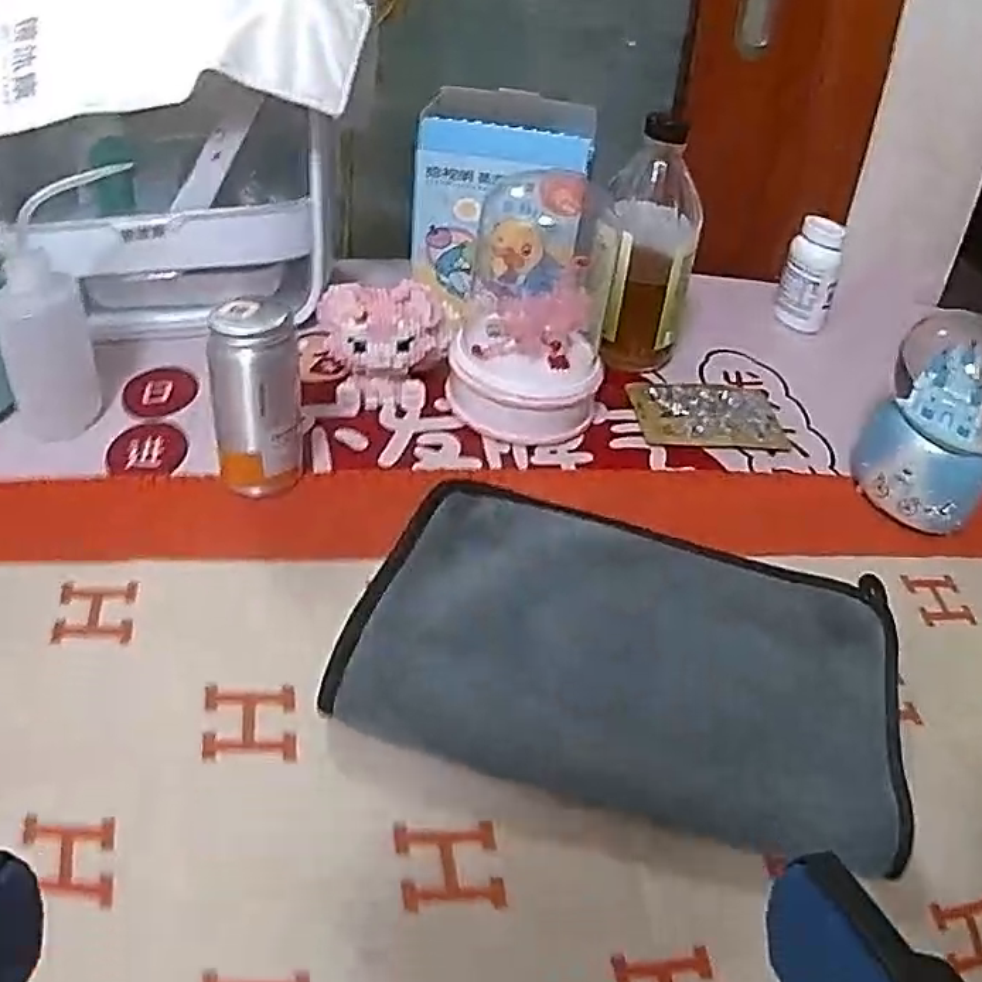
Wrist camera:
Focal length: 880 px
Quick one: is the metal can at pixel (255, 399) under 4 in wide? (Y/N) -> Y.
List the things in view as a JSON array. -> ["grey cloth", "silver can", "squeeze bottle", "clear container", "pink block figure", "glass dome ornament", "blue box", "bottle of brown liquid", "white pill bottle", "sparkly card", "blue snow globe", "H-patterned covering"]
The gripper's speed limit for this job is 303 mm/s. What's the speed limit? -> The speed limit is 303 mm/s.
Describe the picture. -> A folded grey cloth with black edging lies on a cream and orange H-patterned covering, with a can, bottles, a pink block figure and domed ornaments behind it.
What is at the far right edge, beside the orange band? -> A blue snow globe with a castle
